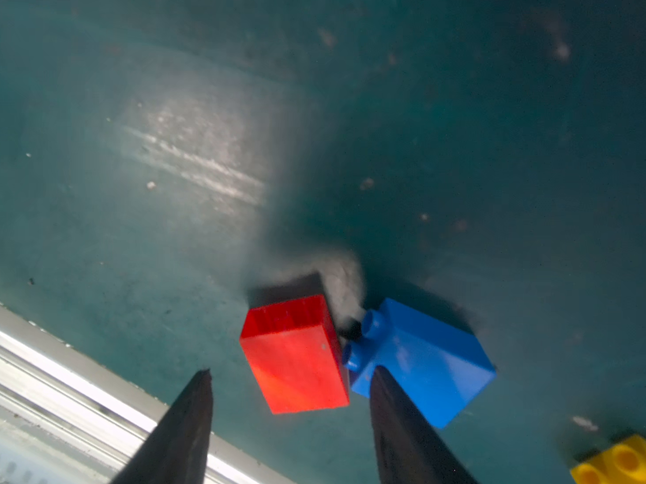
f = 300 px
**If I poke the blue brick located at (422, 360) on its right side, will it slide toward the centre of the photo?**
Yes.

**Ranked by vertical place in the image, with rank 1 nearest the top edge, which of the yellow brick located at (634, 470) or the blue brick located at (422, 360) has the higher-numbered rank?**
The yellow brick.

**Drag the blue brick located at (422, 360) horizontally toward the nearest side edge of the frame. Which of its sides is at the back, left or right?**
Left.

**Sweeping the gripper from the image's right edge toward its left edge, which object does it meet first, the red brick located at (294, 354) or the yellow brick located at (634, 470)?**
The yellow brick.

